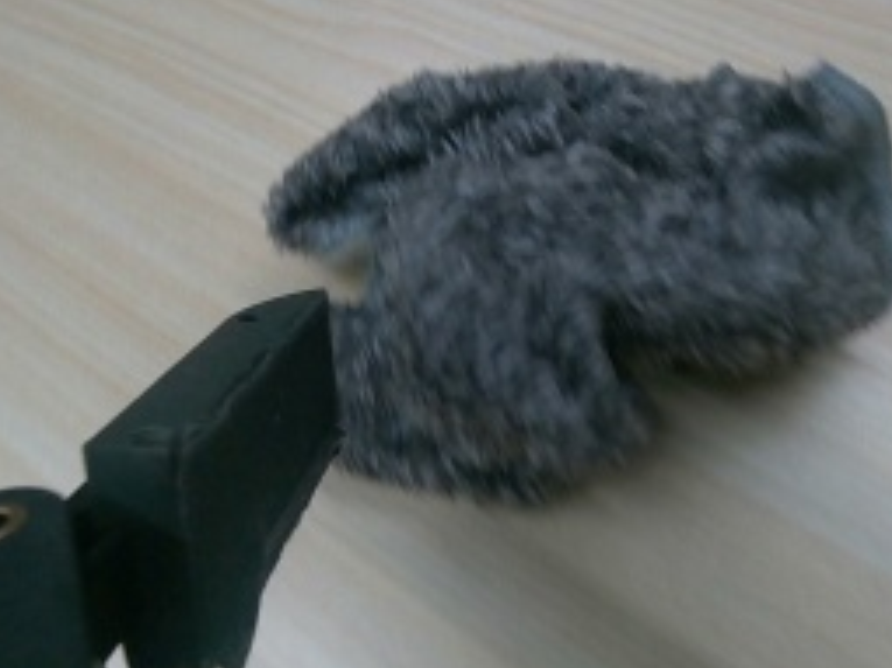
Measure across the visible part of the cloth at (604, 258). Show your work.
Physical size ≈ 9.2 cm
Opposite edges: (541, 63), (657, 422)
Apparent size = √((657 - 541)² + (422 - 63)²) = 377 px
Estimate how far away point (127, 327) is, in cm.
19.3
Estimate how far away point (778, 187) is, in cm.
15.5
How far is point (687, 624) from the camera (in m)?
0.147
